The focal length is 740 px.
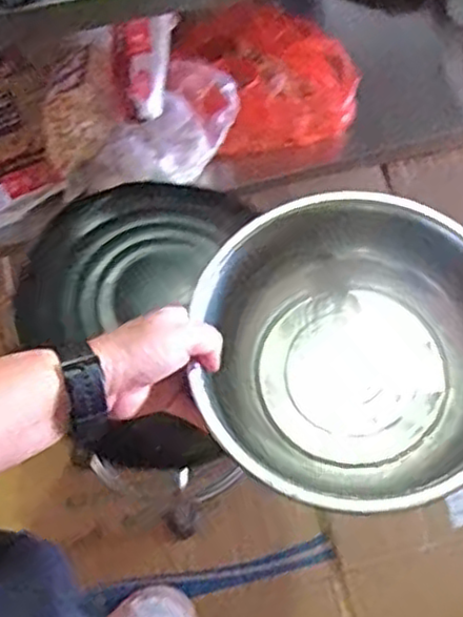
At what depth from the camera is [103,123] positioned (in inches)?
47.42

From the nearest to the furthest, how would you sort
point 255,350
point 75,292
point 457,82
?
point 255,350
point 75,292
point 457,82

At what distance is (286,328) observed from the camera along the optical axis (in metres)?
0.574

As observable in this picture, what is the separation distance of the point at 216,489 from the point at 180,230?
1.948ft

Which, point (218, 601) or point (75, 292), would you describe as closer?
point (75, 292)

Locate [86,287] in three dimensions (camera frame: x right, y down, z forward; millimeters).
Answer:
(-152, -24, 783)

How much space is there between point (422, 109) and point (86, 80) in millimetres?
696

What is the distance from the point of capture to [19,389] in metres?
0.437

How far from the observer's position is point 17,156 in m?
1.243

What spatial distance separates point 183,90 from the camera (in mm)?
1198

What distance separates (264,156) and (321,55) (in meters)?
0.211

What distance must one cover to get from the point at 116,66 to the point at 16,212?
30.2 cm

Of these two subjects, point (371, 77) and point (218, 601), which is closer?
point (218, 601)

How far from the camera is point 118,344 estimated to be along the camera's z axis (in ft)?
1.543

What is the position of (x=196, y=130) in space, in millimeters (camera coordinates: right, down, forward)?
(-59, -299, 1217)

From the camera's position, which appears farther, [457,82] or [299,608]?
[457,82]

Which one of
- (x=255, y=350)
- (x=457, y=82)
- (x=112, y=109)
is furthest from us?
(x=457, y=82)

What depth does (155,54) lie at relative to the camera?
106.8 centimetres

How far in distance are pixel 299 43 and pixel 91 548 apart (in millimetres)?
927

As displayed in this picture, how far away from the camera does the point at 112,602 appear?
1239 mm

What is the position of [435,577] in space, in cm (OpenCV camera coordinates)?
(33.9, 44.4, 126.0)

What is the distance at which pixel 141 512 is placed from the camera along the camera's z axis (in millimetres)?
1285

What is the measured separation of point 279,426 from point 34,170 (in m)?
0.849
